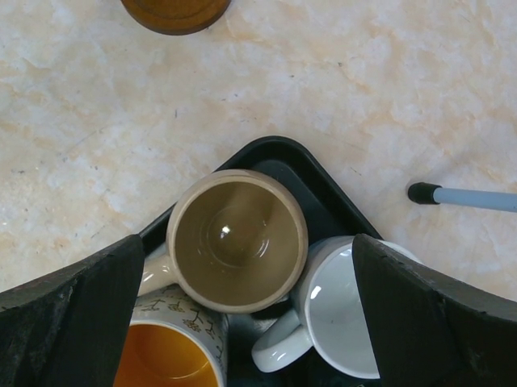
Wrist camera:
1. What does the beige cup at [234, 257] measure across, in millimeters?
It measures about 89 mm.
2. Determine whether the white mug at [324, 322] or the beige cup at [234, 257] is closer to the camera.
Going with the white mug.
